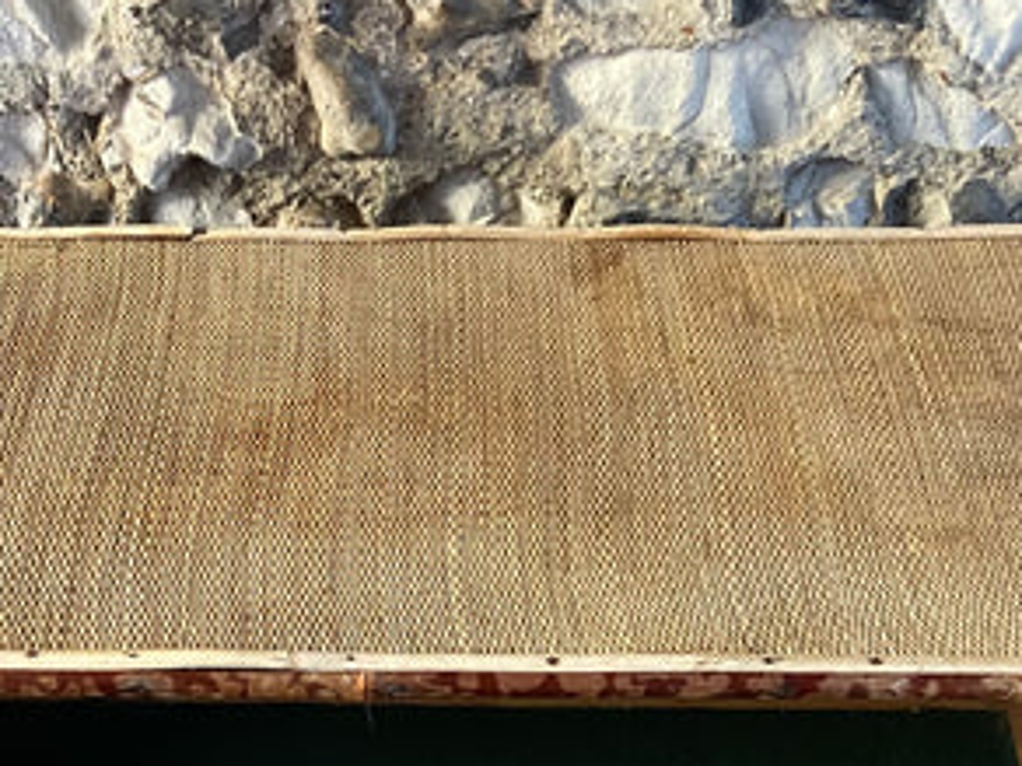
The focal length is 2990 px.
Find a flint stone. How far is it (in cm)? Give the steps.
Location: (712, 89)
Edges: (554, 103), (852, 75)
Span in the image = sqrt((852 - 554)^2 + (103 - 75)^2) = 299 px
Actual span ≈ 15.5 cm
Depth = focal length * actual span / span in the image = 2990 * 15.5 / 299 = 155.0 cm
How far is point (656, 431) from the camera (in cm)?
139.5
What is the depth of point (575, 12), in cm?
152.6
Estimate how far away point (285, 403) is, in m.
1.413
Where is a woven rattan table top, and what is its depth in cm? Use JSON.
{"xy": [393, 480], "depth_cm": 136.9}
